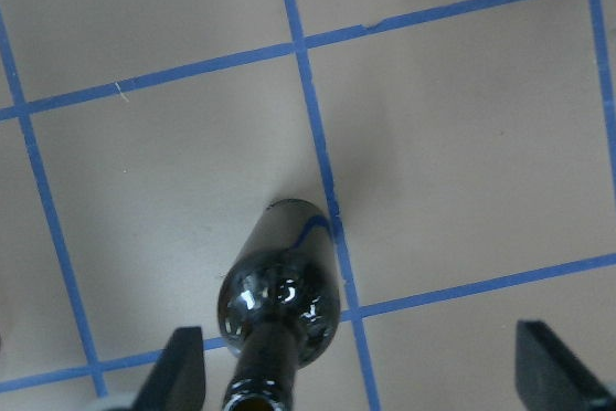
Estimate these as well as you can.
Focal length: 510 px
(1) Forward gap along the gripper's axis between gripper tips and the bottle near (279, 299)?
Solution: 113 millimeters ahead.
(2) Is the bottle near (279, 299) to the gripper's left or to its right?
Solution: Left, no doubt.
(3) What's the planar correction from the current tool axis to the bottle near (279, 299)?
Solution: Shift 33 millimeters left and 38 millimeters down.
